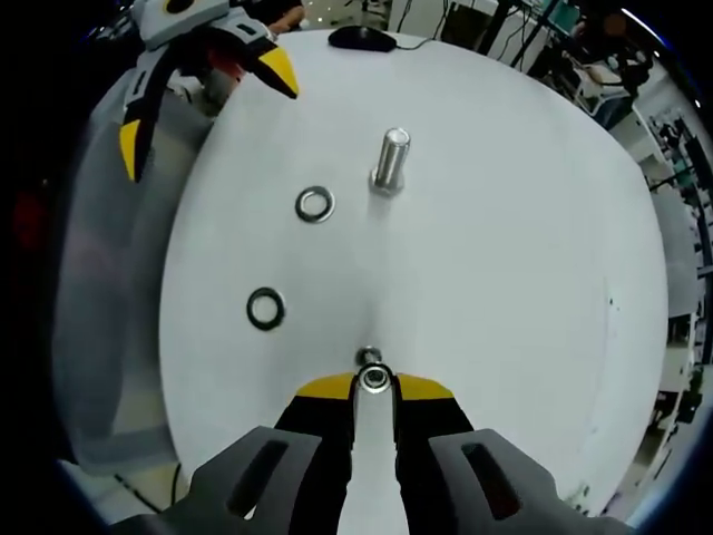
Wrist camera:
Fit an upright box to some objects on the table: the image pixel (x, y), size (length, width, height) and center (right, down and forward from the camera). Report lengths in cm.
- silver metal bolt: [387, 178]; [2.5, 2.1, 6.6]; [2.6, -7.9, 17.3] cm

